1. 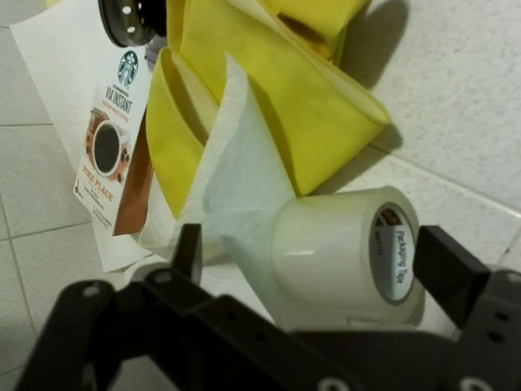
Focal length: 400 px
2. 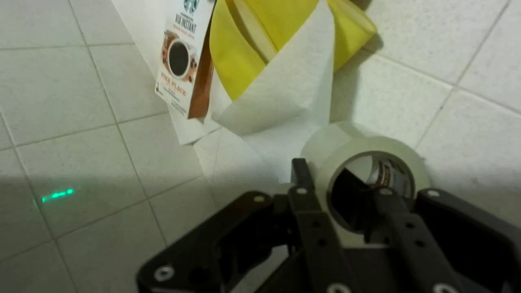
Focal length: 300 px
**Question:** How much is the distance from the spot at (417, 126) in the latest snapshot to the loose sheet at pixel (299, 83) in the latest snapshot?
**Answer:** Straight line: 9.4 centimeters.

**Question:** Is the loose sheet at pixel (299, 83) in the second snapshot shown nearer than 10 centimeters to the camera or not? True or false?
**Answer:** false

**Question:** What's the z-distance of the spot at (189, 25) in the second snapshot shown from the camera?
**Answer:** Depth: 35.9 centimeters.

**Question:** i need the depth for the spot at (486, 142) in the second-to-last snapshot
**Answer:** I'd estimate 17.0 centimeters.

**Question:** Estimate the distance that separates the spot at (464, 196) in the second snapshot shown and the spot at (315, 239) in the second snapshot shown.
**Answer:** 17.9 centimeters

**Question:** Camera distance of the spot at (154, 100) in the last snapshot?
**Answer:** About 44.0 centimeters.

